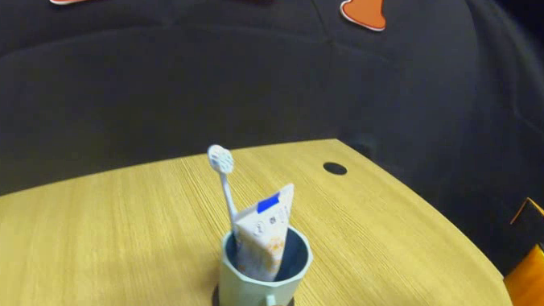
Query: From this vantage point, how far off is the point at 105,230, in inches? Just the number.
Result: 9.4
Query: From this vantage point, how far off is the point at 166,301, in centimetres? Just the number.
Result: 17.6
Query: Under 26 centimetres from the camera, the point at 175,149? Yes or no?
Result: no
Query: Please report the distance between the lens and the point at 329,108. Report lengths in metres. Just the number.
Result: 0.515
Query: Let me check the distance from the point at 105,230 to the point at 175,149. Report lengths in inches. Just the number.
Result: 7.9
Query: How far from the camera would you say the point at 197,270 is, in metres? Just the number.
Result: 0.218
